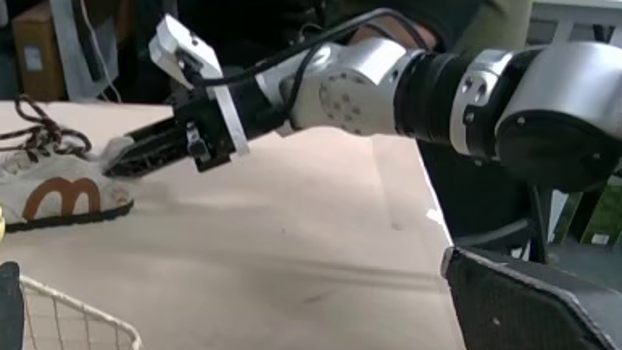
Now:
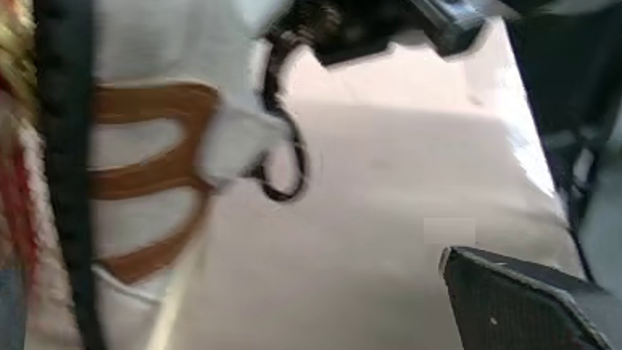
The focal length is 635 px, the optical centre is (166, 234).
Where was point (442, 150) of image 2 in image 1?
[368, 284]
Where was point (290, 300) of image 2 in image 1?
out of view
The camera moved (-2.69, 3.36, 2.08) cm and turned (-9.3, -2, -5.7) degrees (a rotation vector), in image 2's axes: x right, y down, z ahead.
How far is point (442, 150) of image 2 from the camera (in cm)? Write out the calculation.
Same point in image 1: (368, 284)
Lens distortion: small
Without the rotation = (368, 284) rotated by (9.3, 2, 5.7) degrees = (391, 202)
Shift in y = 202 - 150 = 52 px
Pixels from centre = 202 - 234 = -32 px
Depth = (focal length * move down - pixels from centre * move ahead) / shift = (635 * 3.36 - (-32) * 2.08) / 52 = (2133.6 - (-66.56)) / 52 = 2200.16 / 52 = 42.3 cm
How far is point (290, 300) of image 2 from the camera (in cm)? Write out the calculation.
Same point in image 1: out of view, so can't triangulate
Depth ≈ 32.0 cm
